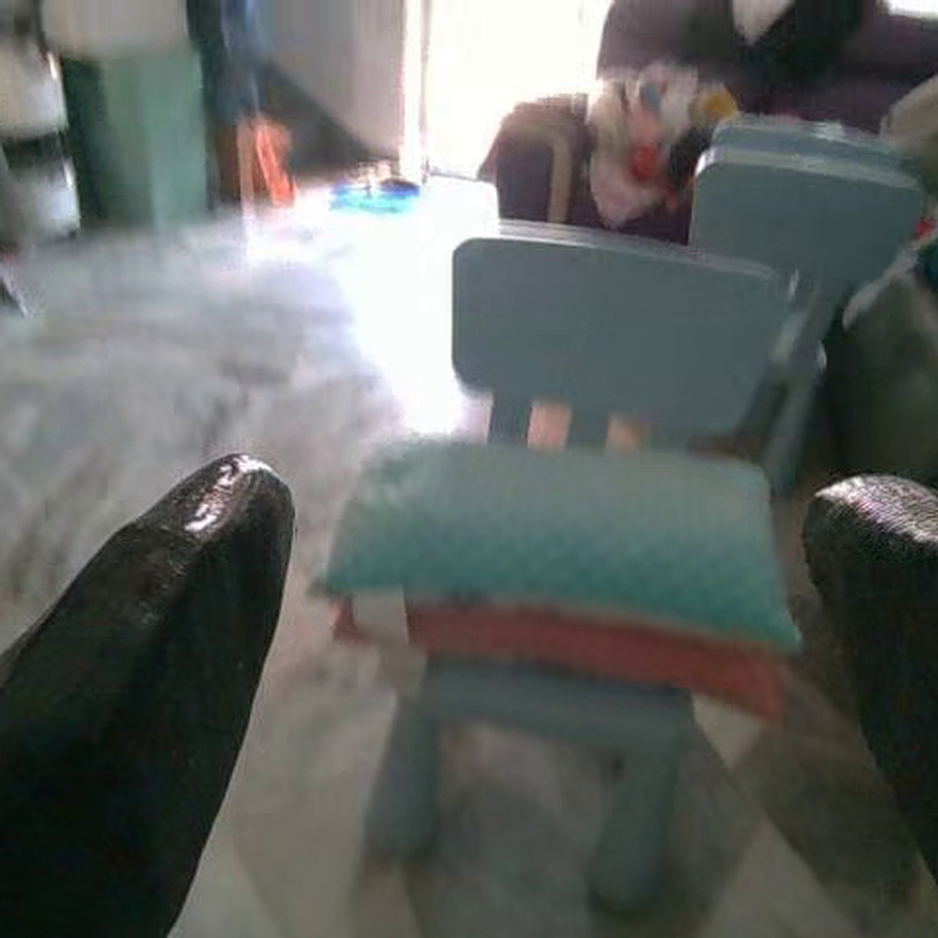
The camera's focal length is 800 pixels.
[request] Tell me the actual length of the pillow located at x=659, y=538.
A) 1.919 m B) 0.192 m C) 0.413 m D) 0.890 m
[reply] C)
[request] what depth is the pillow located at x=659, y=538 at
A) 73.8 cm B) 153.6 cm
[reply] A)
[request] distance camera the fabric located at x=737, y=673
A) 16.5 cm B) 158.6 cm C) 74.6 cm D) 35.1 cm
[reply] C)
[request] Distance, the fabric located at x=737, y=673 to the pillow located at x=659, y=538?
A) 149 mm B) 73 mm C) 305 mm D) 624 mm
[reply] A)
